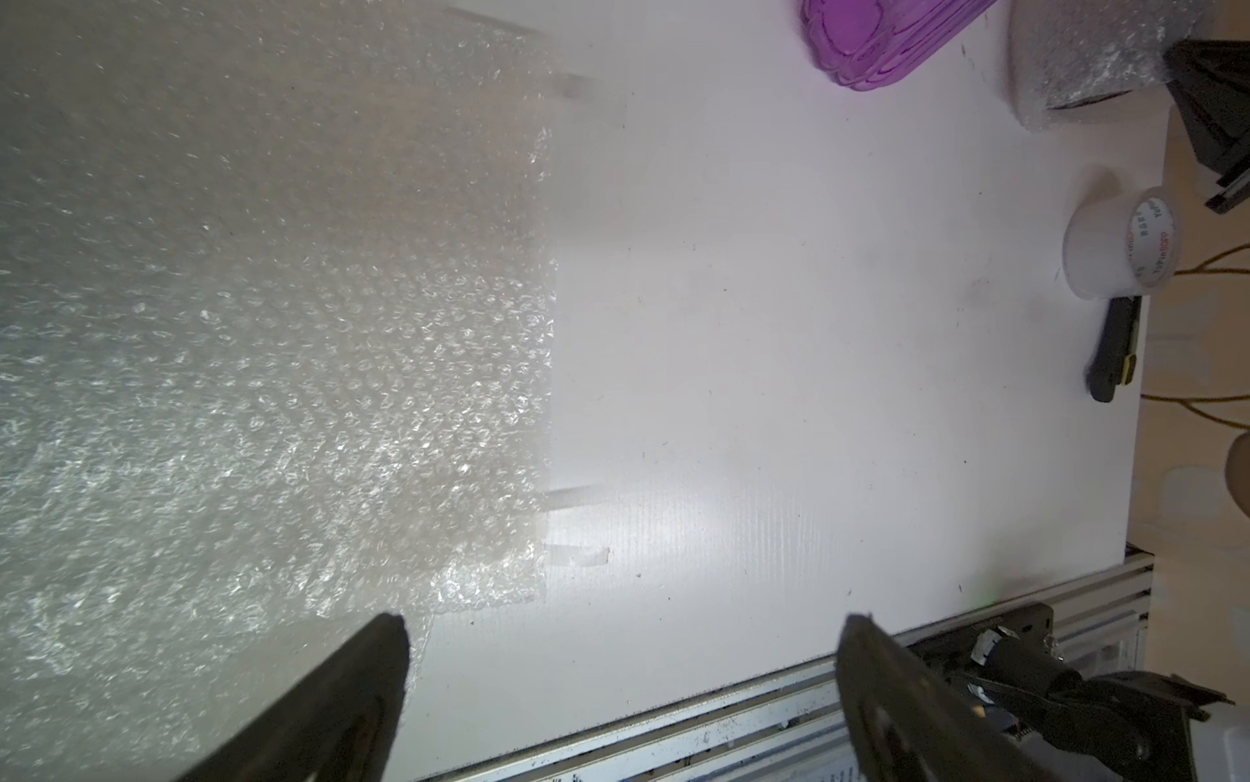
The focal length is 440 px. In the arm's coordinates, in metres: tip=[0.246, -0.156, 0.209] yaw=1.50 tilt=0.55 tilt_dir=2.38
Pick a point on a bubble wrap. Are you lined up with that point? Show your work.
Bubble wrap: at (275, 272)
Going straight down, the gripper lands at: (512, 458)
Offset right in the image: about -0.117 m
Offset up in the image: about 0.099 m
Image right, in the arm's axes = (cos(yaw), sin(yaw)) = (cos(1.50), sin(1.50)) = (0.071, 0.997)
Image up, in the arm's axes = (-sin(yaw), cos(yaw)) = (-0.997, 0.071)
Move = offset right * image right + offset up * image up = -0.117 * (0.071, 0.997) + 0.099 * (-0.997, 0.071) = (-0.107, -0.110) m
Target = tip + move = (0.246, -0.156) + (-0.107, -0.110) = (0.139, -0.266) m
Length of the move = sqrt((-0.107)^2 + (-0.110)^2) = 0.153 m
Lined up (within 0.02 m)? 0.153 >= 0.02, so no
